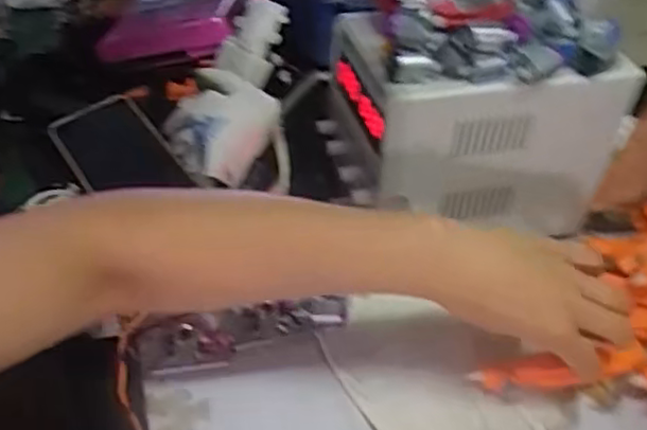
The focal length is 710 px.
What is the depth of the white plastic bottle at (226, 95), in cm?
58.1
